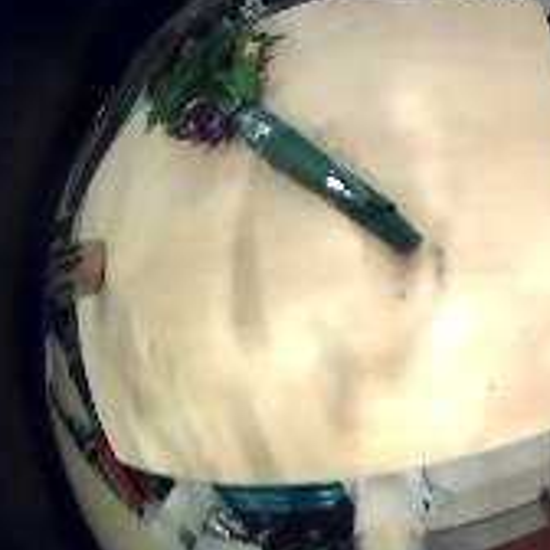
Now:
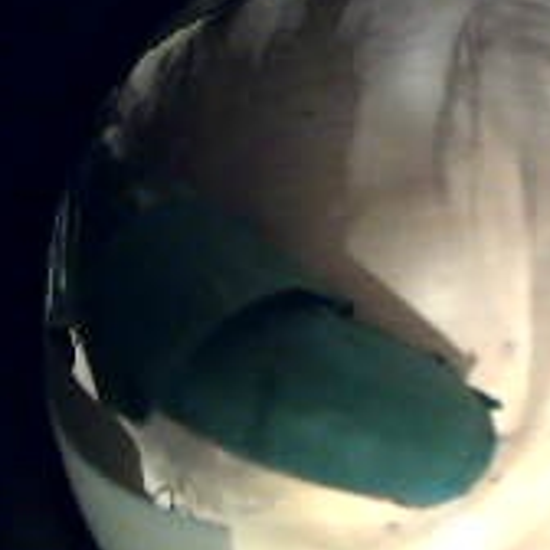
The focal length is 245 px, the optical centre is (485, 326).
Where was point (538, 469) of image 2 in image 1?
[456, 273]
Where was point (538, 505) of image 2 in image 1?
[462, 299]
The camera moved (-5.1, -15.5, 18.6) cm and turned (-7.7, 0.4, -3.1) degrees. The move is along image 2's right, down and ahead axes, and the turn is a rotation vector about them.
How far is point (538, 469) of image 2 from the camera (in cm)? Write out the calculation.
In image 1: (456, 273)
Lens distortion: too large to triangulate
Depth by eye: about 8.4 cm
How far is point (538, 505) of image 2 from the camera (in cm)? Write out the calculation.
In image 1: (462, 299)
Lens distortion: too large to triangulate
Depth by eye: about 9.6 cm
